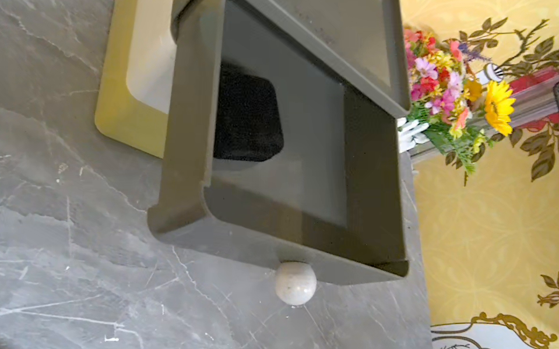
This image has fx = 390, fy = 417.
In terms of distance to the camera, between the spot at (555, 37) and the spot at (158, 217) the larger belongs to the spot at (555, 37).
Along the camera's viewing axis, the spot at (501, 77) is 74.8 cm out.
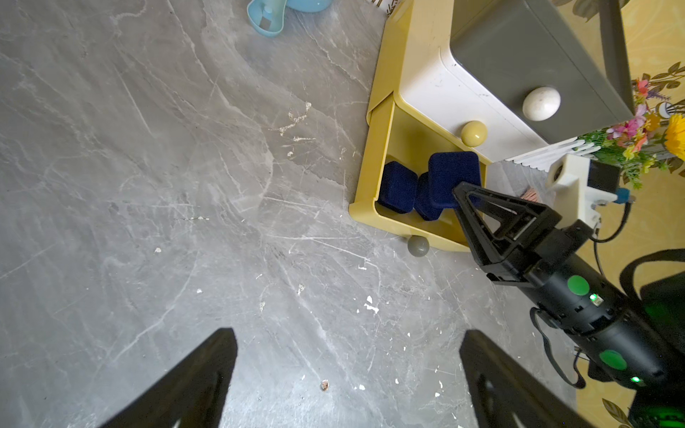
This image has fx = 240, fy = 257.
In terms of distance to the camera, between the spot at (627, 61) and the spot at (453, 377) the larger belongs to the spot at (453, 377).
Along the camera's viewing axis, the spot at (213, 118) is 25.3 cm out.
